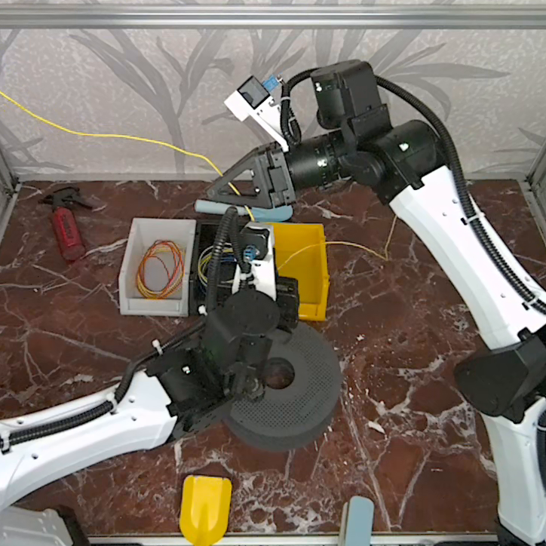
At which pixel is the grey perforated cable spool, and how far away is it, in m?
(311, 399), 0.847 m
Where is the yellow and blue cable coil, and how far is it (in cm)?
(228, 262), 108.1 cm
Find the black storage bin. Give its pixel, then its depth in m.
(205, 234), 1.043 m
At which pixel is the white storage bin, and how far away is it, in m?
(157, 266), 1.015 m
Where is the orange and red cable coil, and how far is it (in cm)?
(159, 273), 101.3 cm
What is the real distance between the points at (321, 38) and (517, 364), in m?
0.72
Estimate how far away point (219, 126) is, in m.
1.18
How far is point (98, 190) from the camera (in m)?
1.22
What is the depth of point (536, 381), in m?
0.57
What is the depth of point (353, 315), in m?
1.02
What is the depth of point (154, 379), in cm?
55.8
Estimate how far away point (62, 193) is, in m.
1.19
